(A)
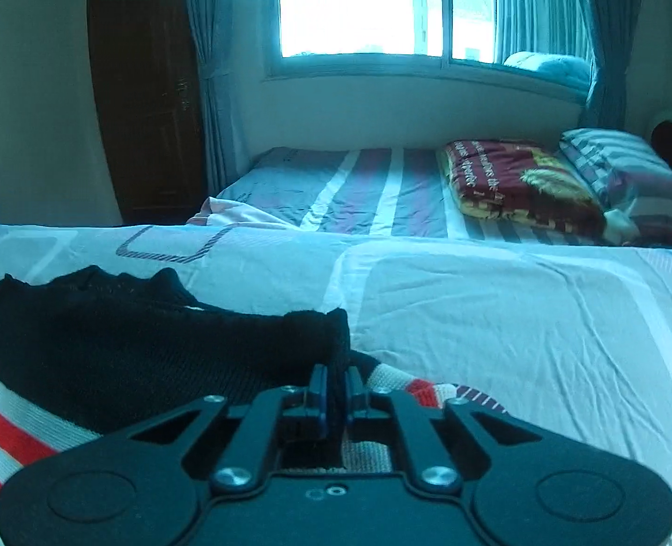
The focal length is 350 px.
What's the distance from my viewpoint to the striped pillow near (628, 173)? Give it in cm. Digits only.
81.9
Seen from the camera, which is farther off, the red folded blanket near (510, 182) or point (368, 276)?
red folded blanket near (510, 182)
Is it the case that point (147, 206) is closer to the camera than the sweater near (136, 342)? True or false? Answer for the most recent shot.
false
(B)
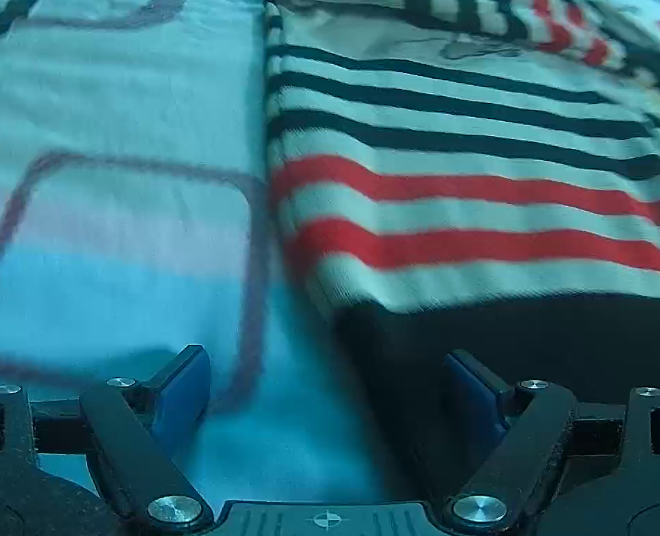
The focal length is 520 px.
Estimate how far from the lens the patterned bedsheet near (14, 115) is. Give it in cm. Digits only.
22.1
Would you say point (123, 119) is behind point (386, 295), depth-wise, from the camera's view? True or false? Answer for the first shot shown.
true
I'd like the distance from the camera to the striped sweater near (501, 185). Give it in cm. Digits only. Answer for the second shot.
23.6
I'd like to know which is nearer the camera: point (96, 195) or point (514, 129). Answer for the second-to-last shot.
point (514, 129)
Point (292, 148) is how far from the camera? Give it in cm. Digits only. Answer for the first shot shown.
160.1
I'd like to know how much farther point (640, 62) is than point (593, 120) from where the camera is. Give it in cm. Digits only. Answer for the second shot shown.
7.5
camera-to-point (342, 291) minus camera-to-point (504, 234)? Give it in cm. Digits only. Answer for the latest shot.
-3.8
